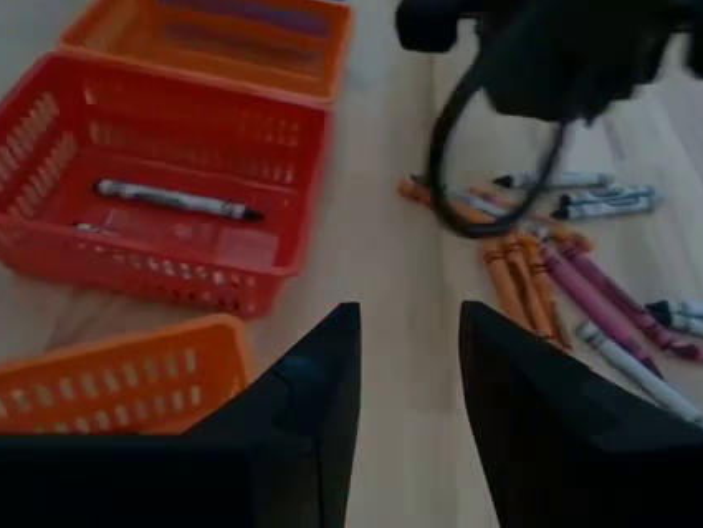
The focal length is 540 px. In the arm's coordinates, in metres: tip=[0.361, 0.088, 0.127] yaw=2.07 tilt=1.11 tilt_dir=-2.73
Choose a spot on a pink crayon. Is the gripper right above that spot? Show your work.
Pink crayon: pixel (576, 287)
Going straight down, the gripper lands at: (319, 515)
Offset right in the picture ~ 0.138 m
Offset up in the picture ~ 0.124 m
Picture right, in the arm's axes = (cos(yaw), sin(yaw)) = (cos(2.07), sin(2.07)) = (-0.479, 0.878)
Picture up, in the arm's axes = (-sin(yaw), cos(yaw)) = (-0.878, -0.479)
Move = offset right * picture right + offset up * picture up = 0.138 * (-0.479, 0.878) + 0.124 * (-0.878, -0.479) = (-0.175, 0.062) m
Goal = tip + move = (0.361, 0.088) + (-0.175, 0.062) = (0.186, 0.150) m
Length of the move = sqrt((-0.175)**2 + 0.062**2) = 0.186 m
Lined up (within 0.02 m)? 0.186 >= 0.02, so no
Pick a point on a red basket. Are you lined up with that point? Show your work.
Red basket: pixel (95, 121)
Going straight down, the gripper lands at: (319, 515)
Offset right in the picture ~ -0.139 m
Offset up in the picture ~ 0.186 m
Picture right, in the arm's axes = (cos(yaw), sin(yaw)) = (cos(2.07), sin(2.07)) = (-0.479, 0.878)
Picture up, in the arm's axes = (-sin(yaw), cos(yaw)) = (-0.878, -0.479)
Move = offset right * picture right + offset up * picture up = -0.139 * (-0.479, 0.878) + 0.186 * (-0.878, -0.479) = (-0.097, -0.211) m
Goal = tip + move = (0.361, 0.088) + (-0.097, -0.211) = (0.264, -0.123) m
Length of the move = sqrt((-0.097)**2 + (-0.211)**2) = 0.232 m
Lined up (within 0.02 m)? 0.232 >= 0.02, so no
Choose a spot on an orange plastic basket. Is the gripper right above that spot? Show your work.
Orange plastic basket: pixel (215, 28)
Going straight down, the gripper lands at: (319, 515)
Offset right in the picture ~ -0.092 m
Offset up in the picture ~ 0.296 m
Picture right, in the arm's axes = (cos(yaw), sin(yaw)) = (cos(2.07), sin(2.07)) = (-0.479, 0.878)
Picture up, in the arm's axes = (-sin(yaw), cos(yaw)) = (-0.878, -0.479)
Move = offset right * picture right + offset up * picture up = -0.092 * (-0.479, 0.878) + 0.296 * (-0.878, -0.479) = (-0.216, -0.223) m
Goal = tip + move = (0.361, 0.088) + (-0.216, -0.223) = (0.145, -0.135) m
Length of the move = sqrt((-0.216)**2 + (-0.223)**2) = 0.310 m
Lined up (within 0.02 m)? 0.310 >= 0.02, so no
